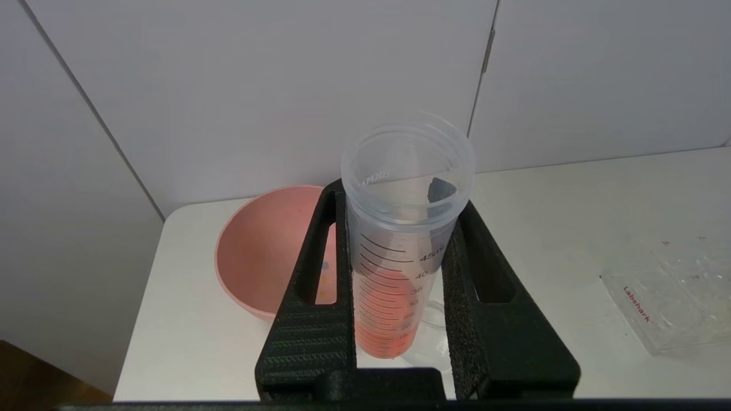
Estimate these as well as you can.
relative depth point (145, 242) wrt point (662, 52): 126 millimetres
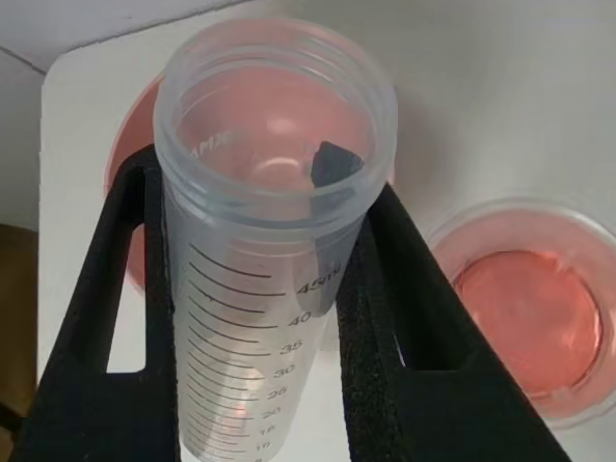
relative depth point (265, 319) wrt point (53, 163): -338 millimetres
